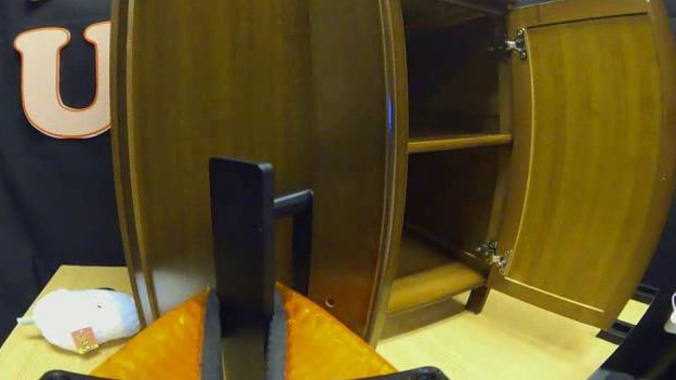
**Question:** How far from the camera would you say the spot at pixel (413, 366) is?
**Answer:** 48.3 cm

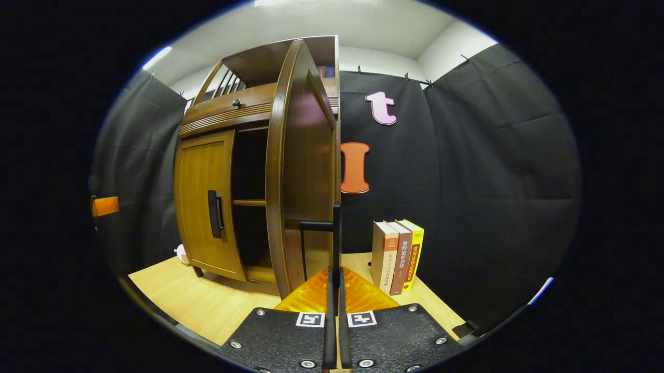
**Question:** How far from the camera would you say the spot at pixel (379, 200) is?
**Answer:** 76.9 cm

